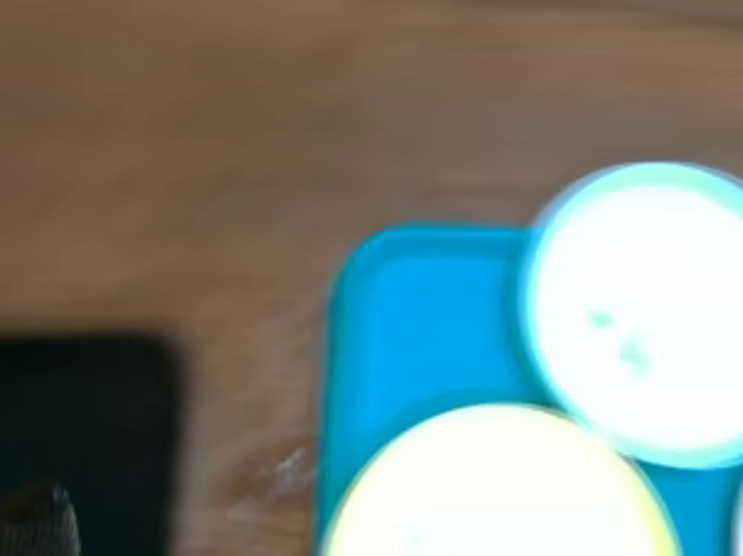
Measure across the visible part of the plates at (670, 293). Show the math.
Actual size ~ 18.8 cm
Edges: (670, 163), (670, 466)
Size in the image = 466 - 163 = 303 px
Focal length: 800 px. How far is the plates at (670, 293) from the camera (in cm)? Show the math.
Depth = focal length * actual size / size in the image = 800 * 18.8 / 303 = 49.6 cm
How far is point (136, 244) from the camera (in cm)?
48.5
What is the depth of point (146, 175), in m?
0.505
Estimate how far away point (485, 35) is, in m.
0.586
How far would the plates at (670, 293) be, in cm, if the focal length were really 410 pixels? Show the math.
Depth = focal length * actual size / size in the image = 410 * 18.8 / 303 = 25.4 cm
